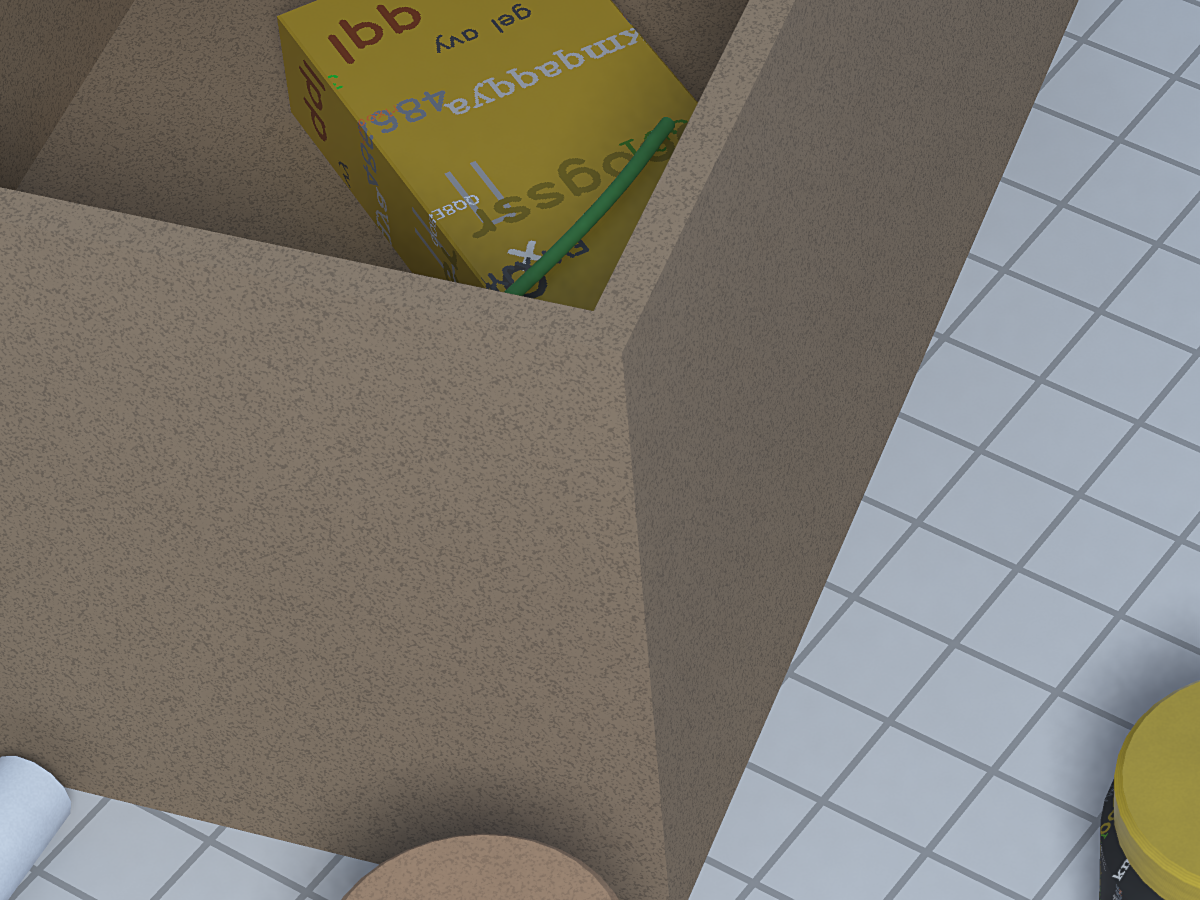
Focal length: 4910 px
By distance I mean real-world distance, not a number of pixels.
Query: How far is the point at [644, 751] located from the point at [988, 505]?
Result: 0.19 metres or so.
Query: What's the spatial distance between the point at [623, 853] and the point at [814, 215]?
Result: Close to 0.17 metres.
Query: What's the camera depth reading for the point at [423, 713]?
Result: Its depth is about 1.27 metres.
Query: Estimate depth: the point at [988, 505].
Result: Depth: 1.40 metres.
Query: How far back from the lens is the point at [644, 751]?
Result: Looks like 1.25 metres.
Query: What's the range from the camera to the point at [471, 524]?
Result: Estimated at 1.21 metres.
